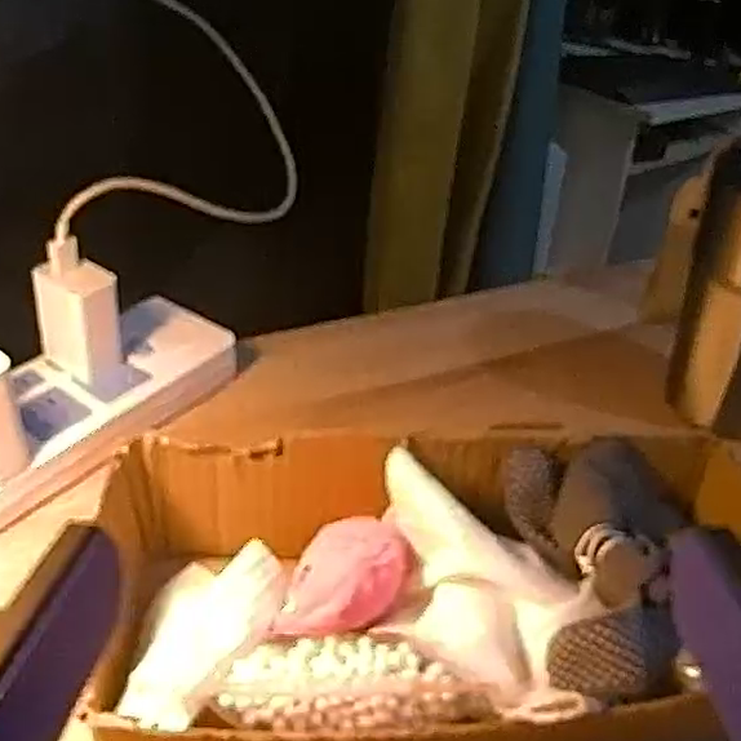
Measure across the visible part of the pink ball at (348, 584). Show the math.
Real size ≈ 3.9 cm
Endpoints: (297, 565), (396, 602)
Size in pixels = √((396 - 297)² + (602 - 565)²) = 106 px
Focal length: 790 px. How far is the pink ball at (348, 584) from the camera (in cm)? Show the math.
Depth = focal length · real size / size in pixels = 790 · 3.9 / 106 = 29.1 cm
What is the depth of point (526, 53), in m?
1.007
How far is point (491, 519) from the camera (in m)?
0.332
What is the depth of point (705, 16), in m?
1.590
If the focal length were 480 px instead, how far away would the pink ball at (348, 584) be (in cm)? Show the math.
Depth = focal length · real size / size in pixels = 480 · 3.9 / 106 = 17.7 cm
